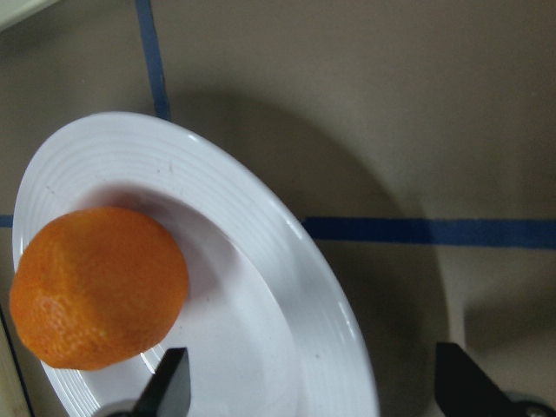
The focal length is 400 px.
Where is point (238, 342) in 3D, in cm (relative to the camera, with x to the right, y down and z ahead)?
(-2.0, 6.6, 19.7)

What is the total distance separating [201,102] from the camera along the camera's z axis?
6.99 inches

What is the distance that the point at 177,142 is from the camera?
0.480 feet

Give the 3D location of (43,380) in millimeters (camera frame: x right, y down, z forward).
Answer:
(-201, 146, 341)

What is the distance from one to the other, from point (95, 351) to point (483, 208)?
148 mm

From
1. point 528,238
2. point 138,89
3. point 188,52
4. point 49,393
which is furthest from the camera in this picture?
point 49,393

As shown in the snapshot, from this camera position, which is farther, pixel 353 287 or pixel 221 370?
pixel 221 370

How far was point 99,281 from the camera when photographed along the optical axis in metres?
0.154

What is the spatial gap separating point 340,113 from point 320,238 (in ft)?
0.164

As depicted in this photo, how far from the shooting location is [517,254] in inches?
5.13

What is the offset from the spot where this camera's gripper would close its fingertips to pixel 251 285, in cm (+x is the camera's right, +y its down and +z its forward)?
(-2.4, -2.4, 1.9)

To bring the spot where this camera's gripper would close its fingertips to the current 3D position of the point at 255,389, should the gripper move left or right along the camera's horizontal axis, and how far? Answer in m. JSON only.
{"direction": "left", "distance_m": 0.024}

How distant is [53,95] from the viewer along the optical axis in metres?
0.230

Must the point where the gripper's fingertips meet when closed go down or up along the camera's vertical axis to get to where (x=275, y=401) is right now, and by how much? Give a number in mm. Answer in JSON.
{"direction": "down", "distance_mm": 33}

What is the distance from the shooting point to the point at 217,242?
18.1 centimetres

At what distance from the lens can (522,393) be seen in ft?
0.461

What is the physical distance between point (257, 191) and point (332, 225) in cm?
4.2

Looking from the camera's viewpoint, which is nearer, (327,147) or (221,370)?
(327,147)

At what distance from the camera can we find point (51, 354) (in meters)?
0.155

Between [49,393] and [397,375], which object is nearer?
[397,375]

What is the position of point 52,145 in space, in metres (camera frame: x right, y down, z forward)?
(-0.105, -0.029, 0.187)

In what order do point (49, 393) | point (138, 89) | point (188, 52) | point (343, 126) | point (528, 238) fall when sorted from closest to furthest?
point (528, 238), point (343, 126), point (188, 52), point (138, 89), point (49, 393)

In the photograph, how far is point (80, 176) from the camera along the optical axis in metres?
0.189

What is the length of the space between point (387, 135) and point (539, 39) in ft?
0.167

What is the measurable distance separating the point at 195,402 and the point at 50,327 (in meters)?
0.105

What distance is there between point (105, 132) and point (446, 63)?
0.433 ft

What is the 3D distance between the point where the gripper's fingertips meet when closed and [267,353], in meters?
0.034
